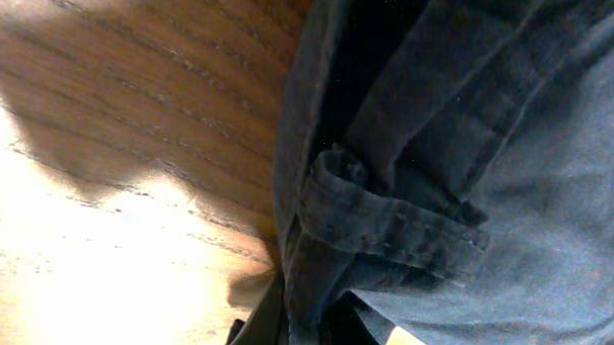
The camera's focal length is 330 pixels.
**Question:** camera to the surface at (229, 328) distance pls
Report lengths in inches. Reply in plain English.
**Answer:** In camera coordinates, the surface at (229, 328) has a depth of 4.6 inches.

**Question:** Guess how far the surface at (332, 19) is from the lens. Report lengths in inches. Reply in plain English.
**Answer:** From the lens, the surface at (332, 19) is about 2.4 inches away.

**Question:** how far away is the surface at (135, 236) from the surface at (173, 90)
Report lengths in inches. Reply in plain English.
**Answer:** Taking depth into account, the surface at (173, 90) and the surface at (135, 236) are 1.5 inches apart.

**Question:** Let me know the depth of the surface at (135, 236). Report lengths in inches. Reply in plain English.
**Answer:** The scene depth at the surface at (135, 236) is 3.1 inches.

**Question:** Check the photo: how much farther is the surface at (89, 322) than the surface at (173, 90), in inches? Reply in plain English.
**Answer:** In this image, the surface at (89, 322) is behind the surface at (173, 90) by roughly 1.1 inches.

